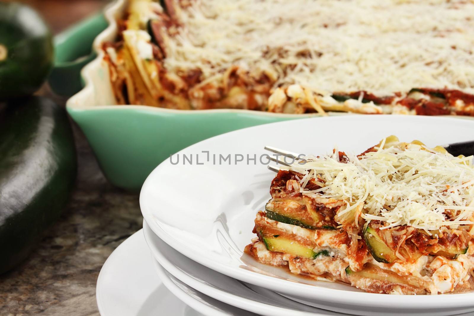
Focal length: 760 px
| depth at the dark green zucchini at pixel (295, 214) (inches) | 14.3 |
